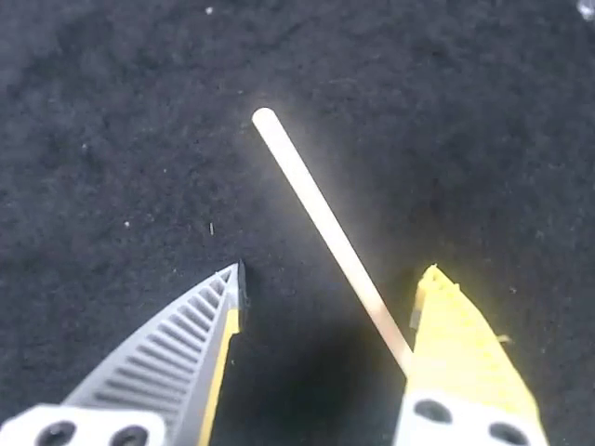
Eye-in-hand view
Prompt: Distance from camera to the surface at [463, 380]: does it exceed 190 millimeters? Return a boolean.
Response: False

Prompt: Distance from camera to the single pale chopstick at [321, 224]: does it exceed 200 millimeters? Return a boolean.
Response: False

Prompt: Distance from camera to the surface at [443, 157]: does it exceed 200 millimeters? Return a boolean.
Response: False

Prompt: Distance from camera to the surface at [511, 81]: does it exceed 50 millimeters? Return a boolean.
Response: True

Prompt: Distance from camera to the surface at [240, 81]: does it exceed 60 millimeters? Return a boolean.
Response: True

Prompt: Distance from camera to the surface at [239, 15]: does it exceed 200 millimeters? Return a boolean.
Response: False

